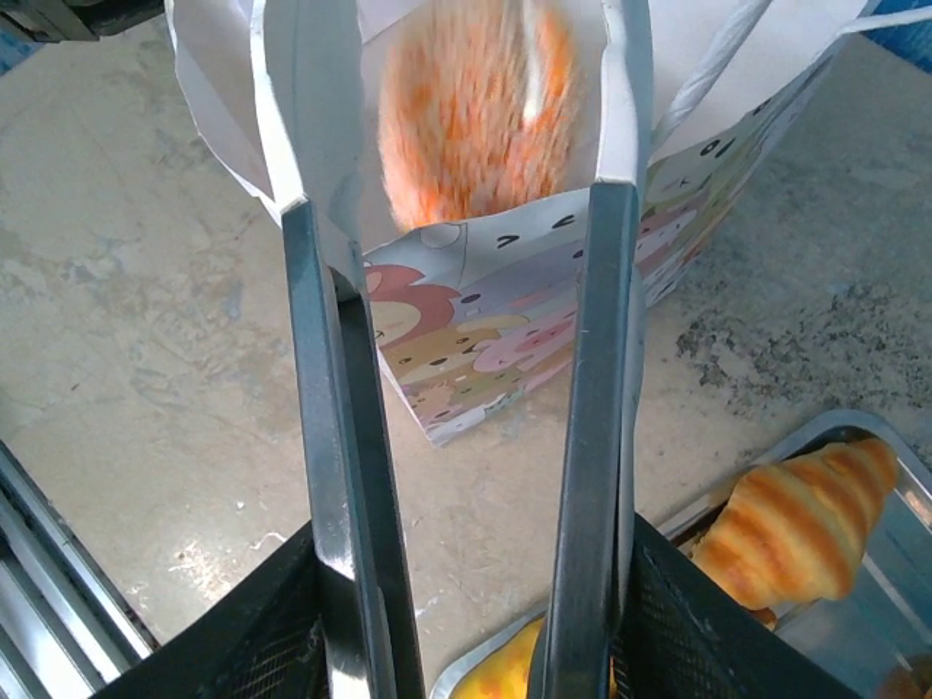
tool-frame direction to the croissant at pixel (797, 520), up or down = Down
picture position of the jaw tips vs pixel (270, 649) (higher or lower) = Higher
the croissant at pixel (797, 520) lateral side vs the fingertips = Right
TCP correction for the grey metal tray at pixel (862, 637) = Right by 24 cm, then down by 24 cm
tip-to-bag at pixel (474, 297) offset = Left by 0 cm, then up by 0 cm, then forward by 10 cm
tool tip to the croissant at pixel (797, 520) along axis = 17 cm
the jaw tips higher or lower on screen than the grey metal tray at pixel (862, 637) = Higher
